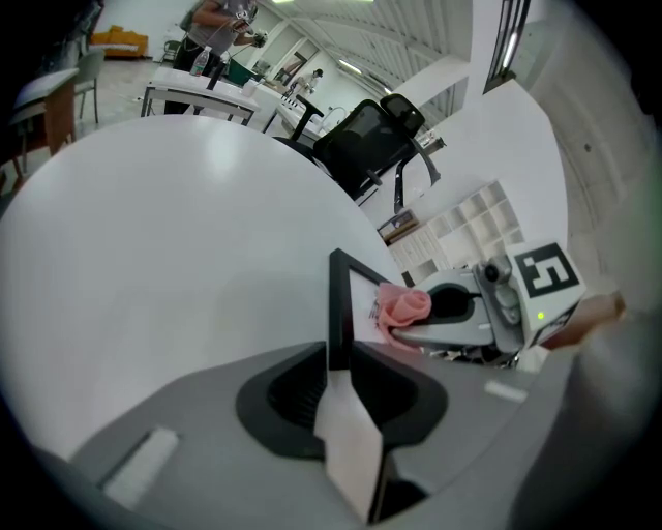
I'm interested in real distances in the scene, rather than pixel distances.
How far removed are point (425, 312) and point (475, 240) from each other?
8.899 ft

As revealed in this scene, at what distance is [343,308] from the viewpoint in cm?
13.7

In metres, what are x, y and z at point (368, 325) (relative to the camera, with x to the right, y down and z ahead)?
(0.036, 0.065, 0.158)

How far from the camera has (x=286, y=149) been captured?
232 mm

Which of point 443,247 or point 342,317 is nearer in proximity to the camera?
point 342,317

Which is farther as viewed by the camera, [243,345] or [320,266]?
[320,266]

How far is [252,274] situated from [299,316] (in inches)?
1.82

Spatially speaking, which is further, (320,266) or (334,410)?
(320,266)

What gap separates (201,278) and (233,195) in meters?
0.083

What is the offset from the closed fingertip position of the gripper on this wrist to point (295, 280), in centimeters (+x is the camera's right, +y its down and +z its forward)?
(-4.1, -4.1, 1.8)

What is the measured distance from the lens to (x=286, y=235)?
14.3 cm

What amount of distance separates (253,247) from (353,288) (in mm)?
106

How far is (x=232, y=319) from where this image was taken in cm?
8.0

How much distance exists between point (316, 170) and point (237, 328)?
11.49 inches

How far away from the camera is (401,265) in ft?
6.914

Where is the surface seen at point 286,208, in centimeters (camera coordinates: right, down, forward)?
(-5.3, -6.2, 16.2)

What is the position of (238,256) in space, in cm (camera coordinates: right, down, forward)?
(-6.9, -0.6, 10.1)

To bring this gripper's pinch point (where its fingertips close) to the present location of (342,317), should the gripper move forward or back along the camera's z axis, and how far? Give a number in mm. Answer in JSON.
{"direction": "forward", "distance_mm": 23}

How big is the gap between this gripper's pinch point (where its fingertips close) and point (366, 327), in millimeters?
52

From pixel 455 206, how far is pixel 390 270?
8.070 feet

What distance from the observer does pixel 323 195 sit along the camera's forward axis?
0.239 m

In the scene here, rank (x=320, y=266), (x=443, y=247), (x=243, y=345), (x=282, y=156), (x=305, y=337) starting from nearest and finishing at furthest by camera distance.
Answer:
(x=243, y=345) → (x=305, y=337) → (x=320, y=266) → (x=282, y=156) → (x=443, y=247)

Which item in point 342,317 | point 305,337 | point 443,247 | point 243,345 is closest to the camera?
point 243,345

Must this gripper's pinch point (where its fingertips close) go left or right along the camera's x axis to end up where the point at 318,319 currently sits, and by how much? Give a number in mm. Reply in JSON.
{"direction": "left", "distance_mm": 22}

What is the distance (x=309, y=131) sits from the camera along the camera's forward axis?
1.095m

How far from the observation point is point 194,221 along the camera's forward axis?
0.281 ft

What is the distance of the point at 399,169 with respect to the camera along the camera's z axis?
3.450 feet
